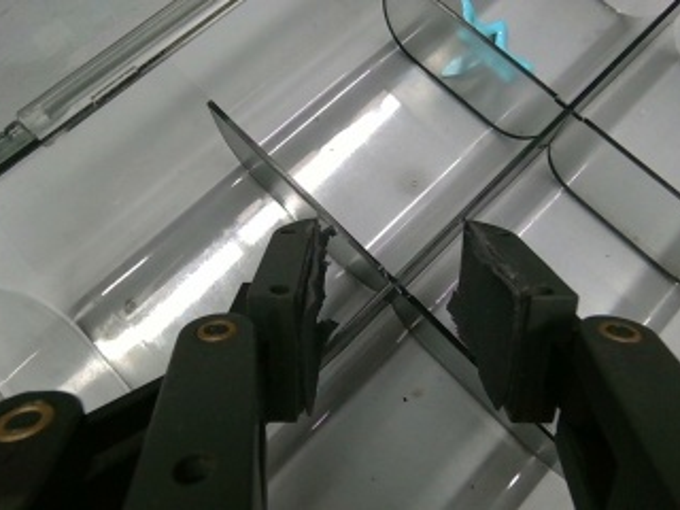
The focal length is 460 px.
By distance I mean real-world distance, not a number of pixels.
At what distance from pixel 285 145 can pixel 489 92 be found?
0.061m

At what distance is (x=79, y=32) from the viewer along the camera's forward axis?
0.144m

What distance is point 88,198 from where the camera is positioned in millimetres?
128

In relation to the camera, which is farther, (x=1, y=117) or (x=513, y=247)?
(x=1, y=117)

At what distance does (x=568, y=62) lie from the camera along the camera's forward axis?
0.137 metres

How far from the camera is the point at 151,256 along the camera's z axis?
123mm

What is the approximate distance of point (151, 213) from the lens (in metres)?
0.127

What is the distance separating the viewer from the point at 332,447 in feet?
0.359

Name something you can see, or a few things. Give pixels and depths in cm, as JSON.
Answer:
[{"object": "thin dark divider", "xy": [260, 160], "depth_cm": 10.7}]

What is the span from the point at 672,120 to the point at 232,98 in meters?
0.130

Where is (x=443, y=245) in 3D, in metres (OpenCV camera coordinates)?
(0.027, -0.002, 0.119)

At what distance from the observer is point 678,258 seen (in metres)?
0.116

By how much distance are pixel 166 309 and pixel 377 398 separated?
0.189ft

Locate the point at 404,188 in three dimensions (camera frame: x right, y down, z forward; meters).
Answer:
(0.018, -0.018, 0.127)

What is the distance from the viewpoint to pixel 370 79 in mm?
136

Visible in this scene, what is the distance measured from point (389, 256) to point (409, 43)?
0.221 feet

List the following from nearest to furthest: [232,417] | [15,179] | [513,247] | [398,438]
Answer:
[232,417], [513,247], [398,438], [15,179]

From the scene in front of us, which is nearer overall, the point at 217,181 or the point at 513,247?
the point at 513,247
